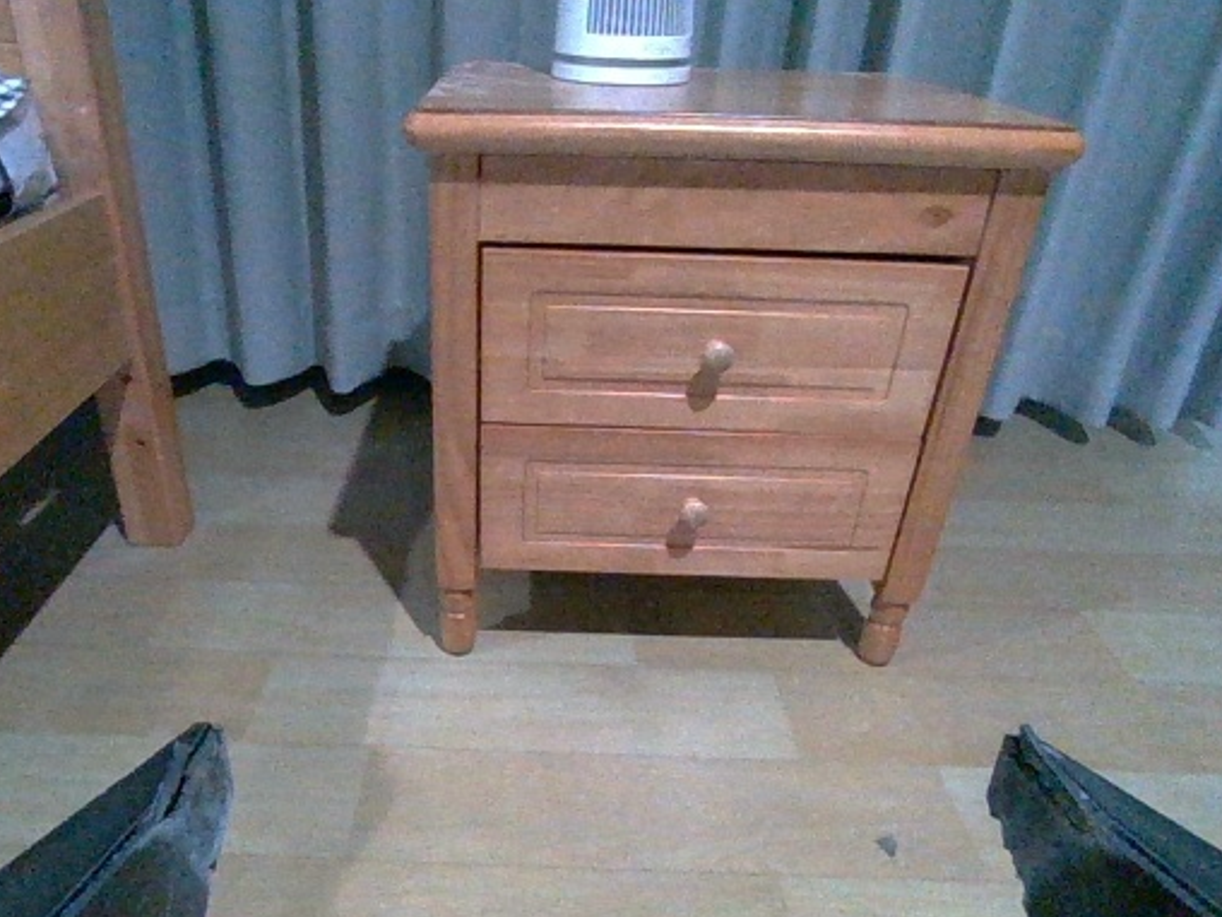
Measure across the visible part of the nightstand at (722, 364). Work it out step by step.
Real size ≈ 43.6 cm
Edges: (434, 356), (990, 372)
Size in pixels = sqrt((990 - 434)^2 + (372 - 356)^2) = 556 px
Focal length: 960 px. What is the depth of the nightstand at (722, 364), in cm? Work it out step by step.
Depth = focal length * real size / size in pixels = 960 * 43.6 / 556 = 75.3 cm
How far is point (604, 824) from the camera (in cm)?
74.6
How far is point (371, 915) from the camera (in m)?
0.666
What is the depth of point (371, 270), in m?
1.212
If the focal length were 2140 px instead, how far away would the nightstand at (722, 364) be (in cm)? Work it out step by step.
Depth = focal length * real size / size in pixels = 2140 * 43.6 / 556 = 167.8 cm
